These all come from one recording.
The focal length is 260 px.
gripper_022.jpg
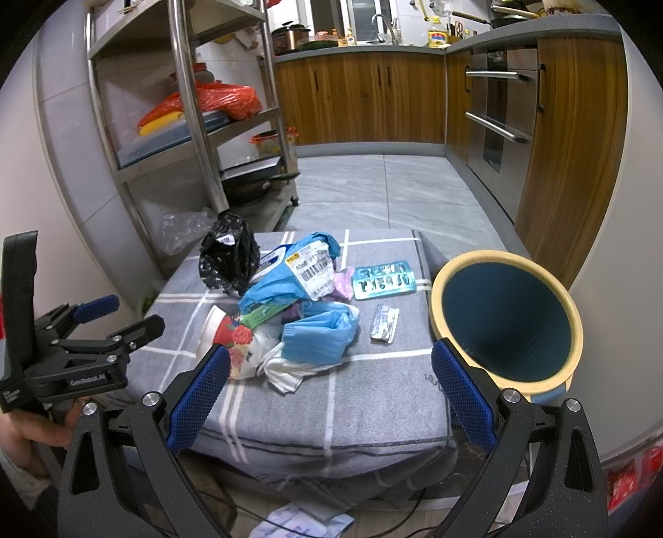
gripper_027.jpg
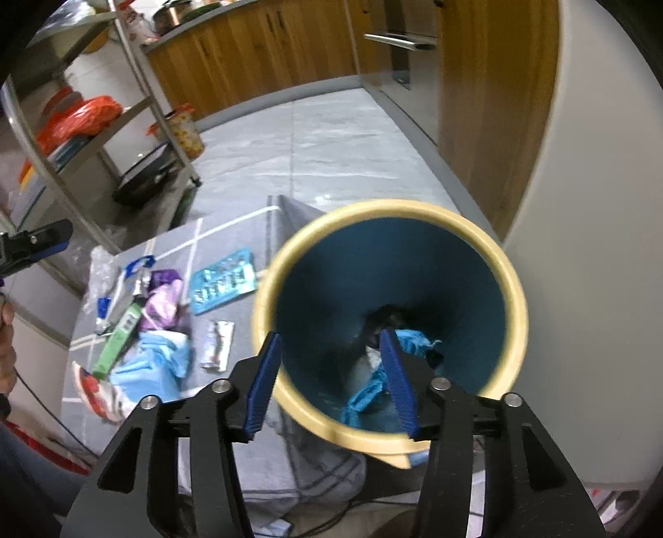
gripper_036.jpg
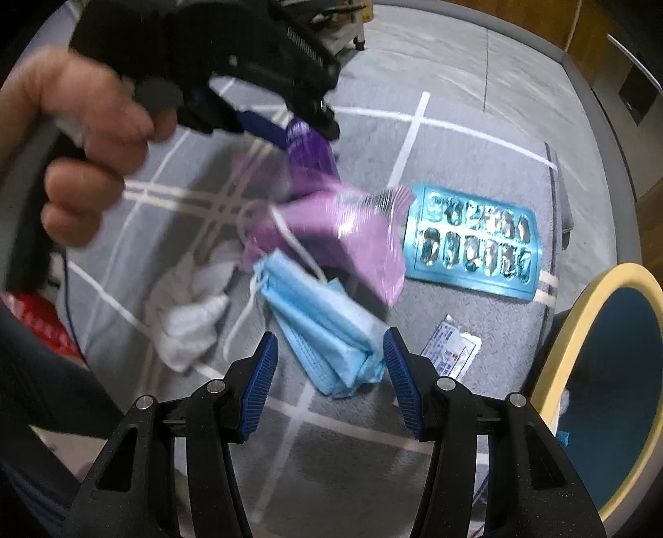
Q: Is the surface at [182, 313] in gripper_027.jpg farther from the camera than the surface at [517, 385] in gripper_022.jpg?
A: yep
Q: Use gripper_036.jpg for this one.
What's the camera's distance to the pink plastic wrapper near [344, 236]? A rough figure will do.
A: 113mm
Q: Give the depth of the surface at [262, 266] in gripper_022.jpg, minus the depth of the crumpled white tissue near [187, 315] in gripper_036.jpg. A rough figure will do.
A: 250mm
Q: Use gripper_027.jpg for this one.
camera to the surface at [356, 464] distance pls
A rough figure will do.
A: 240mm
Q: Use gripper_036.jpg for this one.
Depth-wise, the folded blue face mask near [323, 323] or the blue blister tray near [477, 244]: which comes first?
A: the folded blue face mask
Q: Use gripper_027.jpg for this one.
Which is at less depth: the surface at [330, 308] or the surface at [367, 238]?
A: the surface at [367, 238]
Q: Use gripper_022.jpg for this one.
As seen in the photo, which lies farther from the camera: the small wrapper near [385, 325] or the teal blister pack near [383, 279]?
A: the teal blister pack
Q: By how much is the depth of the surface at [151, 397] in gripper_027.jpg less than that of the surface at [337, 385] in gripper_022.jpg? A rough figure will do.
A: 220mm
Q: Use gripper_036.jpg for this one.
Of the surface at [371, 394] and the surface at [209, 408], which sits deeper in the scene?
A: the surface at [371, 394]
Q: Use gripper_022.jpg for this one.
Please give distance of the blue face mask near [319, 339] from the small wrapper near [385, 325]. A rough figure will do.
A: 97mm
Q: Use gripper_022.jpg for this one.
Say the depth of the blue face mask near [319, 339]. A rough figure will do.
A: 277mm
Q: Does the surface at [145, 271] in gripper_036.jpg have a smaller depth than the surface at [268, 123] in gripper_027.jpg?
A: yep
